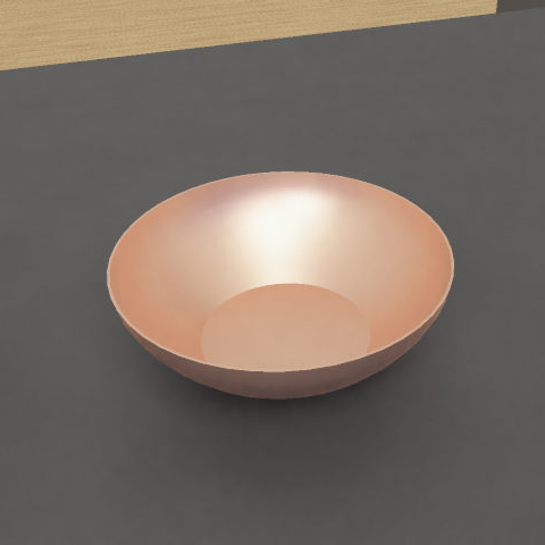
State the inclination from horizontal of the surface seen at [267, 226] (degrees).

approximately 52 deg

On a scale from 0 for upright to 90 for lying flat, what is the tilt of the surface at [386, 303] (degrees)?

approximately 47 deg

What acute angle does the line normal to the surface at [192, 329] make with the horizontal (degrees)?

approximately 50 deg

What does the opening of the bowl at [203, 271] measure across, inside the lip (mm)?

approximately 167 mm

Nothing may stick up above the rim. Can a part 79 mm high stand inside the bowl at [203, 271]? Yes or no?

no

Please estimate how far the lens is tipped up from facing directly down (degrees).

approximately 54 deg

